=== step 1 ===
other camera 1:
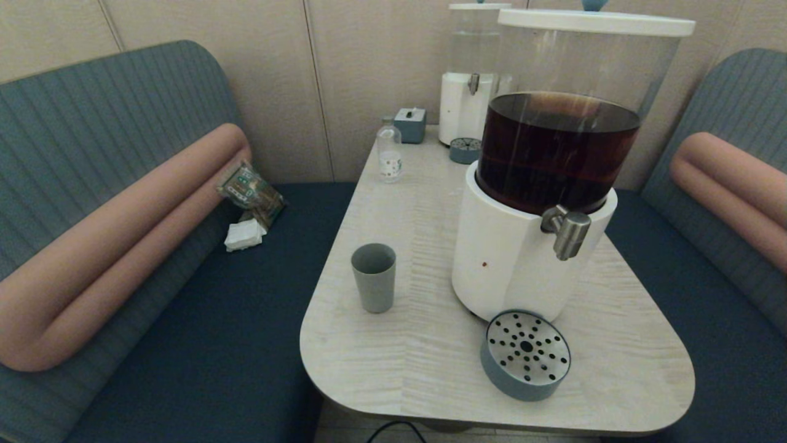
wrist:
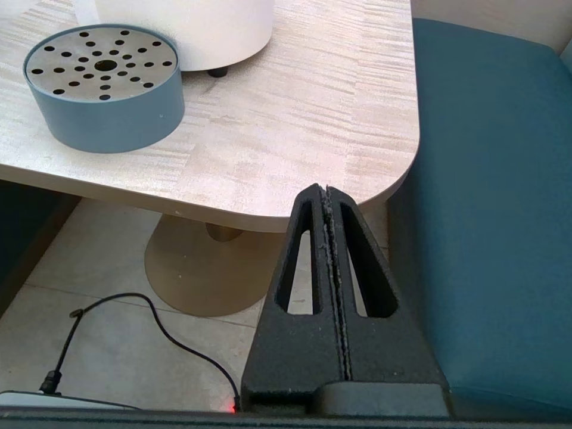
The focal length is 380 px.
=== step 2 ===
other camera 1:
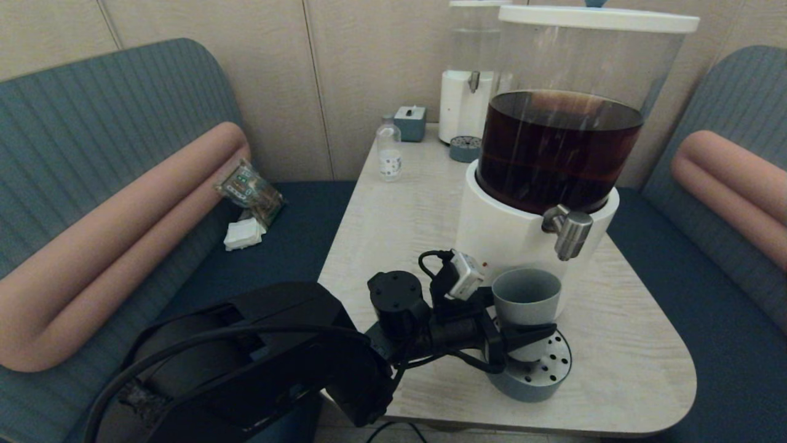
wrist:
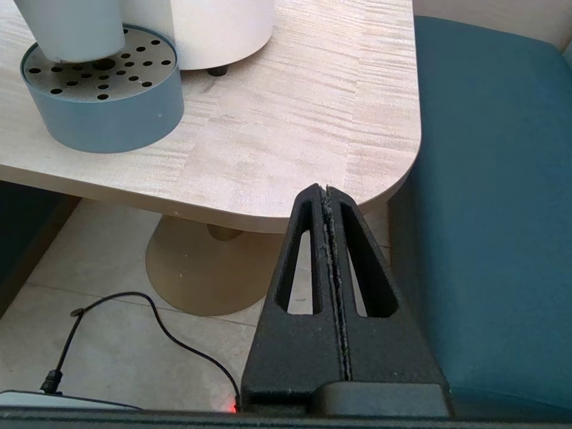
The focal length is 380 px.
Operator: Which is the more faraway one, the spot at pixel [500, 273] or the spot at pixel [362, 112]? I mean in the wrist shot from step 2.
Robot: The spot at pixel [500, 273] is further away.
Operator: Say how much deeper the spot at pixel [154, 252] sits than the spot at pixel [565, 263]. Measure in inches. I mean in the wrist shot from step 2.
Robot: That's about 16.0 inches.
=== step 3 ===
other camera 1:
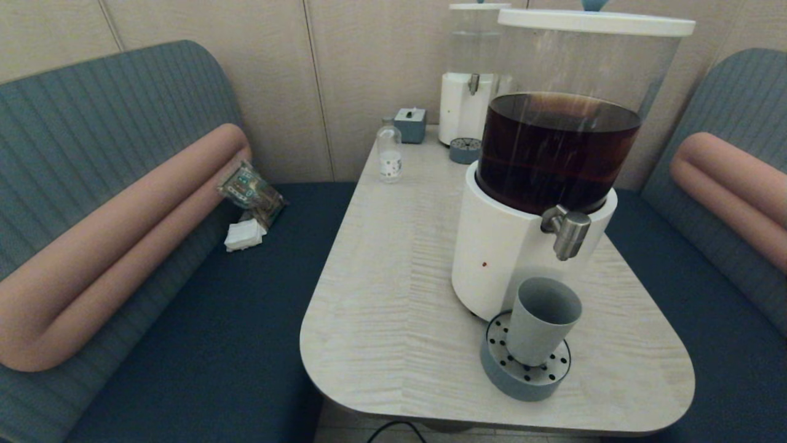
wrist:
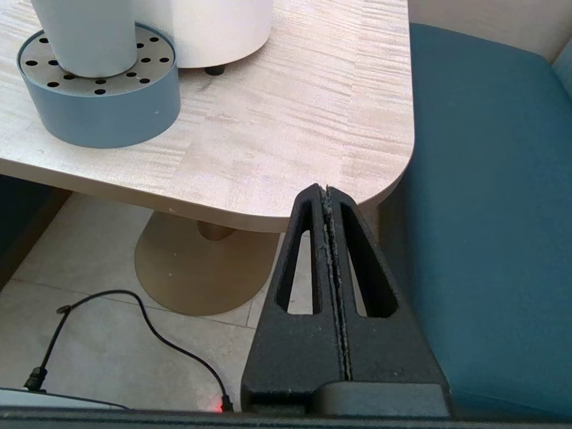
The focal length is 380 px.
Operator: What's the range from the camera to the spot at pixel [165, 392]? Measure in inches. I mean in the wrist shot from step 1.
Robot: Somewhere near 33.3 inches.
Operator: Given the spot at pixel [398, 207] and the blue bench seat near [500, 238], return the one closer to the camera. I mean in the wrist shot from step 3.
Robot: The blue bench seat near [500, 238] is nearer the lens.
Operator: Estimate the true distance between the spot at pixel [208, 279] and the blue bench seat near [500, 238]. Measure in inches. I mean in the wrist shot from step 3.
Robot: Estimated: 27.5 inches.
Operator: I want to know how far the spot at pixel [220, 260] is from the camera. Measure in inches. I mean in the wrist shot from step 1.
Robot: That's 42.0 inches.
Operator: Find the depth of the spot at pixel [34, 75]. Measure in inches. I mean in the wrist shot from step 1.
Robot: Roughly 11.6 inches.
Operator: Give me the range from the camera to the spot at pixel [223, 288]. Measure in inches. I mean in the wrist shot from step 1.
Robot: Its depth is about 39.9 inches.
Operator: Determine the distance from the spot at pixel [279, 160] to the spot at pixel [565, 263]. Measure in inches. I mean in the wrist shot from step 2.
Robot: The distance is about 23.8 inches.
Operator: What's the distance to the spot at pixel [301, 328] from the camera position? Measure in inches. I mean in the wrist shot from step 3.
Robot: Maybe 3.1 inches.
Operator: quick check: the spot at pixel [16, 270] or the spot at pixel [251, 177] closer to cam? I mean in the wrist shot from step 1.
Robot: Should be the spot at pixel [251, 177].
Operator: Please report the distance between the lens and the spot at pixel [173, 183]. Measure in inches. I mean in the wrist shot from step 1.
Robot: That's 11.8 inches.
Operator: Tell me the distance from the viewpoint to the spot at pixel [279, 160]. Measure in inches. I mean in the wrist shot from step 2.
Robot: About 12.7 inches.
